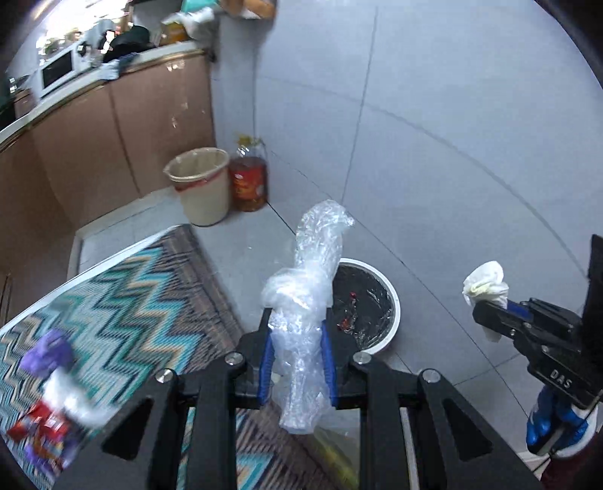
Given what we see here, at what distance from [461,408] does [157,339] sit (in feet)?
0.853

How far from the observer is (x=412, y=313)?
0.552m

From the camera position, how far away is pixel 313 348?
0.331ft

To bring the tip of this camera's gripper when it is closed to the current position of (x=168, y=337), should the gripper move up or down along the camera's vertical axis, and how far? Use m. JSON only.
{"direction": "down", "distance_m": 0.054}

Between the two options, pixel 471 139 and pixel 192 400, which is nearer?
pixel 192 400

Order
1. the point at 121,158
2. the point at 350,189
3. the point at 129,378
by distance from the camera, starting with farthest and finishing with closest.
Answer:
the point at 121,158, the point at 350,189, the point at 129,378

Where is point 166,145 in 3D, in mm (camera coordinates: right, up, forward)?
(-630, 516, 881)

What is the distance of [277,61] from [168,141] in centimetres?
63.3

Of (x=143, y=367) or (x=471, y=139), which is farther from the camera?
(x=471, y=139)

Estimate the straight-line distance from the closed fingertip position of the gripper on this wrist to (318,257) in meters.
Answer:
0.037

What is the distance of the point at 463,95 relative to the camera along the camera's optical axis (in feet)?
0.760

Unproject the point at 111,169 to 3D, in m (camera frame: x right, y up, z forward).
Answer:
(-0.882, 0.396, 0.769)

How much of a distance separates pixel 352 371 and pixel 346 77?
0.569 m

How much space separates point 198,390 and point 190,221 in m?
1.047

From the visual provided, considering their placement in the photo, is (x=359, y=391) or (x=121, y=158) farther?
(x=121, y=158)

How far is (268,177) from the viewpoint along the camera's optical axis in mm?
999

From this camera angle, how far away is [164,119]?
78.7 centimetres

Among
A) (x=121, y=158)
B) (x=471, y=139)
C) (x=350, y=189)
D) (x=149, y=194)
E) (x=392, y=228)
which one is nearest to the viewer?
(x=471, y=139)

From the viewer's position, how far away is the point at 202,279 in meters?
0.254

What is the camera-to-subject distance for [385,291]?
1.730 feet

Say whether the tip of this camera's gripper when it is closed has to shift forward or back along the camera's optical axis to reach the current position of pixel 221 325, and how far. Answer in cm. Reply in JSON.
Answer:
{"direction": "forward", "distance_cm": 9.1}

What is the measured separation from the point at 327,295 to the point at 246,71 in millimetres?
971

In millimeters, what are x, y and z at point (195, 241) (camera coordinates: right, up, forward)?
(-134, 17, 279)

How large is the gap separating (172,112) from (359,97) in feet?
2.778

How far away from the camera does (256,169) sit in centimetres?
93.1

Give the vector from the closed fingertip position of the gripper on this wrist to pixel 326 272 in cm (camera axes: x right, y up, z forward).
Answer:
(1.7, 2.4, 0.7)

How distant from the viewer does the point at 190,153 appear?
2.943ft
